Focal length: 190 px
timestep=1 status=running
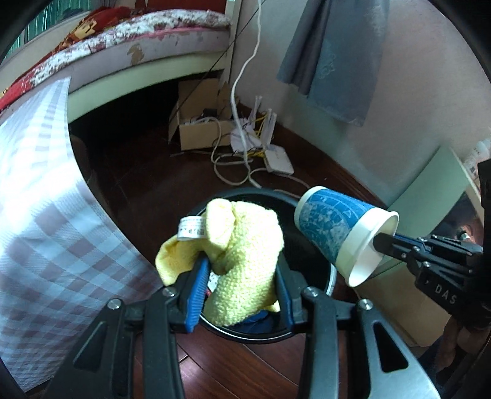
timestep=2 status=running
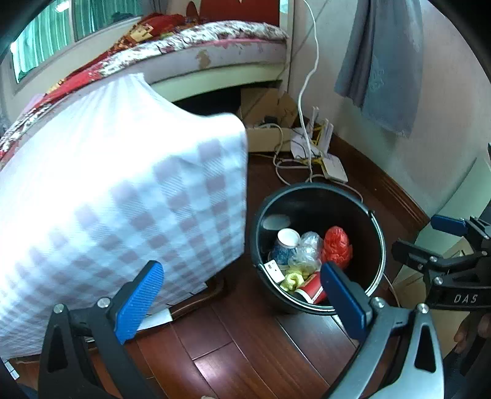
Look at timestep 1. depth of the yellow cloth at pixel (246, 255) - 3.6 inches
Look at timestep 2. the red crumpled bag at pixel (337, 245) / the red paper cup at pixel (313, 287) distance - 3.7 inches
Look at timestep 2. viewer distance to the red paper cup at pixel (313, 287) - 12.5 inches
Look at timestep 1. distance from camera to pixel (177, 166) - 25.7 inches
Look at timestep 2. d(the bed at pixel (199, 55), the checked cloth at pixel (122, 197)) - 26.7 inches
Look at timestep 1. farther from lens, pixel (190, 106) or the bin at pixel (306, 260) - pixel (190, 106)
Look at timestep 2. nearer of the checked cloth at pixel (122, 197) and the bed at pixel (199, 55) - the checked cloth
